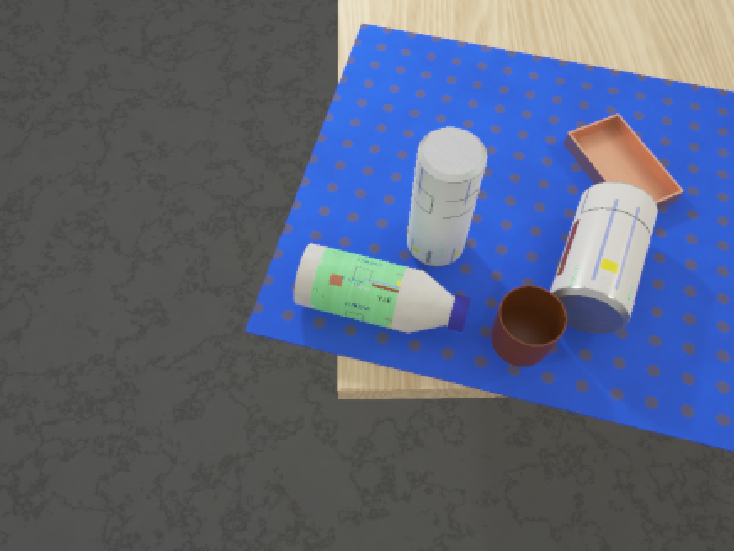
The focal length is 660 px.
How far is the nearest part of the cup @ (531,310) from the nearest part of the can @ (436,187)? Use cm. 6
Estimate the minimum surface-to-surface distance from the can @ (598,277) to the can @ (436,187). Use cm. 8
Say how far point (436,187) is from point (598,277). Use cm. 15
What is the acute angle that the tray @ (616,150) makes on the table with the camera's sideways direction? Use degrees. 65
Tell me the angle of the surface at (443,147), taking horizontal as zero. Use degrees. 0
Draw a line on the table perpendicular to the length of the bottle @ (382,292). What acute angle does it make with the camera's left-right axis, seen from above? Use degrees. 75
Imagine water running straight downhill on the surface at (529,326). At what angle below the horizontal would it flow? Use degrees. 0
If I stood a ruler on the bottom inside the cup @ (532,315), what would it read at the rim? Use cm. 4
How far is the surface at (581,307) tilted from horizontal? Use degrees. 90
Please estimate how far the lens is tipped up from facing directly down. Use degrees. 29
